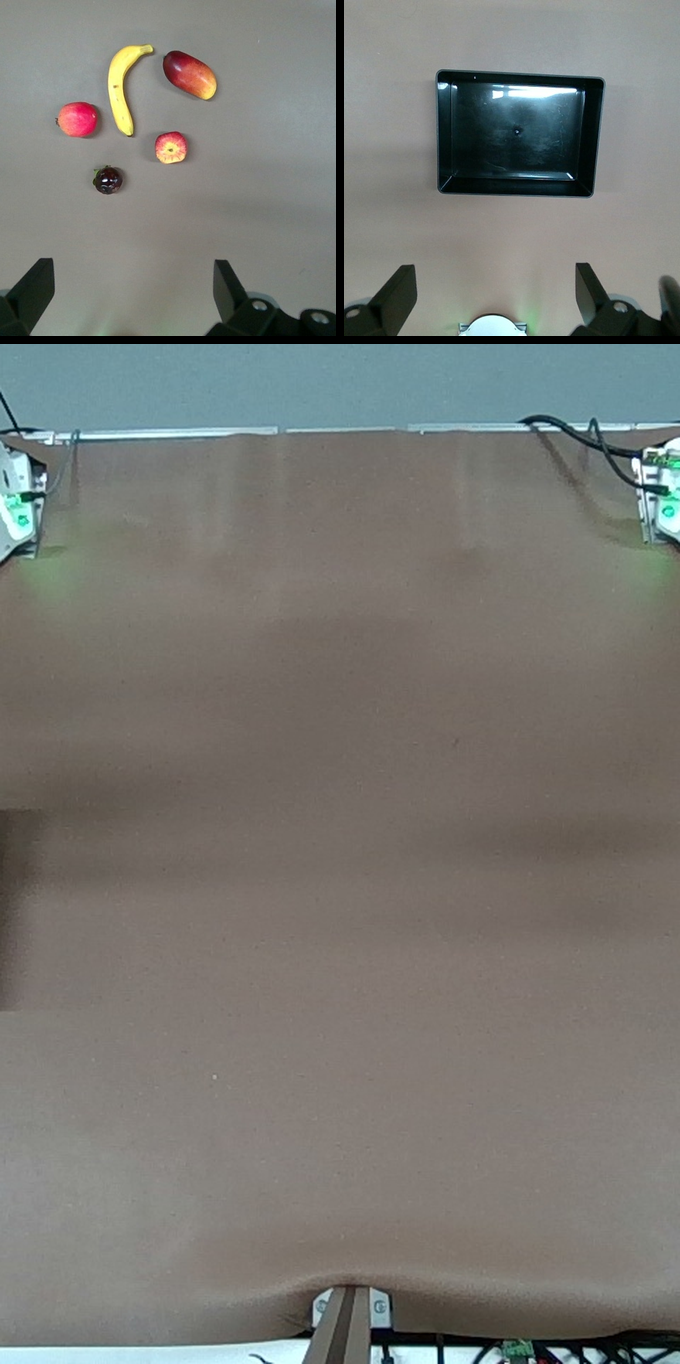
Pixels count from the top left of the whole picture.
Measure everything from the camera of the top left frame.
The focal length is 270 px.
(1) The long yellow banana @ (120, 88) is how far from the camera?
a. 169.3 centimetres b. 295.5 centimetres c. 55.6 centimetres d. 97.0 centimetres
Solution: c
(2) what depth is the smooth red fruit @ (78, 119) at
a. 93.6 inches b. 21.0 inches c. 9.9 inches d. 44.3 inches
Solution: b
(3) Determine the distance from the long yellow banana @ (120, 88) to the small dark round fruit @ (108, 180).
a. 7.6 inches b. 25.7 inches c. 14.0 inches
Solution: a
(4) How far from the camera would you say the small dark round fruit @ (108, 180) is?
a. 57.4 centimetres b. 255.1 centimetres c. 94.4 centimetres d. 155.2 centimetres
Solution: a
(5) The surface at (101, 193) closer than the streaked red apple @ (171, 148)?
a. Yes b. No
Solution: b
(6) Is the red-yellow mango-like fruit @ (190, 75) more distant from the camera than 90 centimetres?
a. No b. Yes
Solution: a
